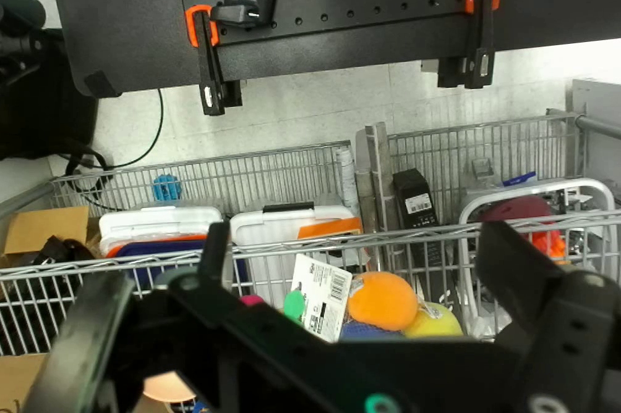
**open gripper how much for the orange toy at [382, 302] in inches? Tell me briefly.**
The orange toy at [382, 302] is roughly 3.0 in across.

